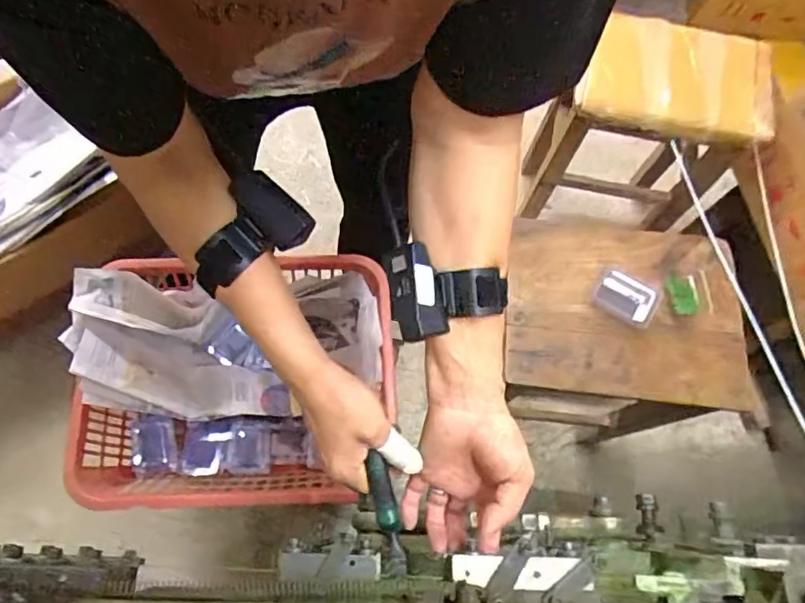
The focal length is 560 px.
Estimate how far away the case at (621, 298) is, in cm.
76.9
